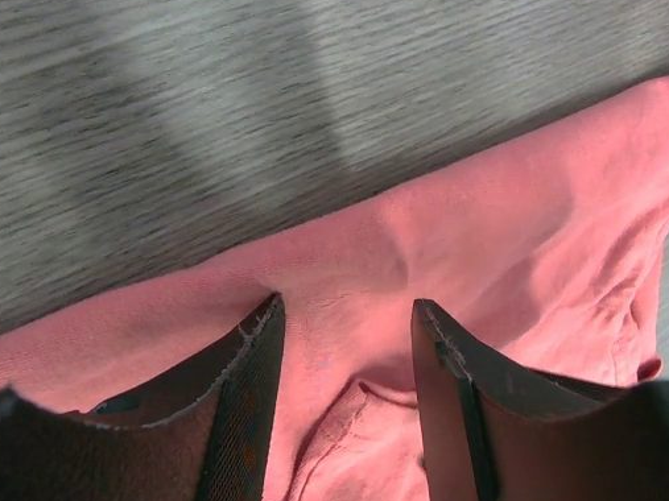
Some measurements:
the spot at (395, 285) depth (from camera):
16.6 cm.
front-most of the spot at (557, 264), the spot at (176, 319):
The spot at (176, 319).
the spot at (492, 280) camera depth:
18.7 cm.
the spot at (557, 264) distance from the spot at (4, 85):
18.5 cm.
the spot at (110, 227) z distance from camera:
12.1 cm.
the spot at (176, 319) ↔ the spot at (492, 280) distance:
11.1 cm.
